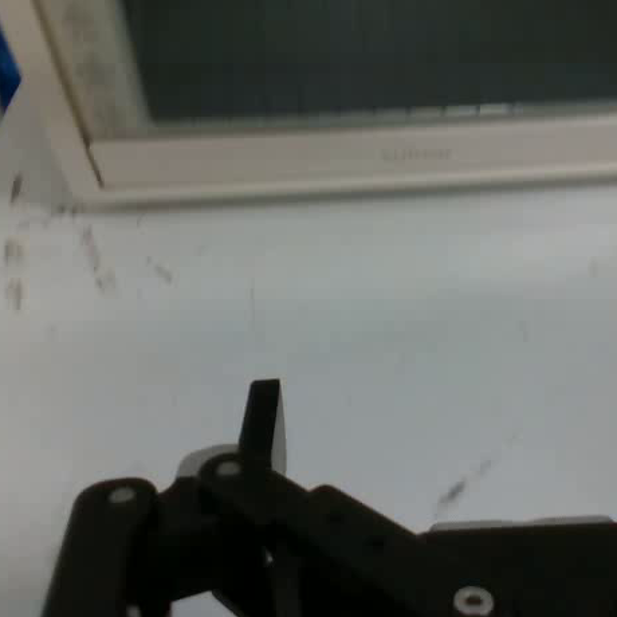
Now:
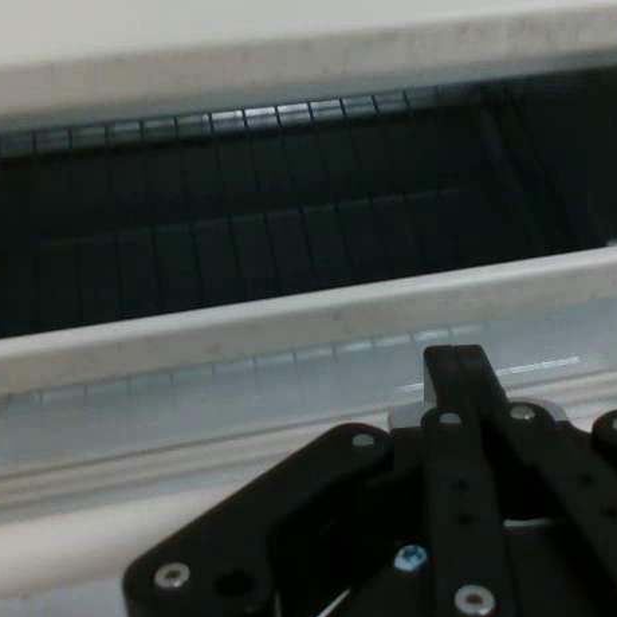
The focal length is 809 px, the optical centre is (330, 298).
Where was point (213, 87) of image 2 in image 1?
out of view
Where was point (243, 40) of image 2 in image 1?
out of view
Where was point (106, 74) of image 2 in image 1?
out of view
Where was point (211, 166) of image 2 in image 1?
out of view
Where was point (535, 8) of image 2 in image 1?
out of view
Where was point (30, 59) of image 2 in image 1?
out of view
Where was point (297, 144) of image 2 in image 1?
out of view
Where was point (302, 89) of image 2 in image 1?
out of view
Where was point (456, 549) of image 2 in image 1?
on the gripper
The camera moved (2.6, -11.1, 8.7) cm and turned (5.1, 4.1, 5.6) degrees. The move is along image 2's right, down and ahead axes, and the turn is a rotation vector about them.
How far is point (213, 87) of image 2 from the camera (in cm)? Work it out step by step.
Same point in image 1: out of view, so can't triangulate
Depth ≈ 22.9 cm
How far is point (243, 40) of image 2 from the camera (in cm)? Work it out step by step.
Same point in image 1: out of view, so can't triangulate
Depth ≈ 22.2 cm
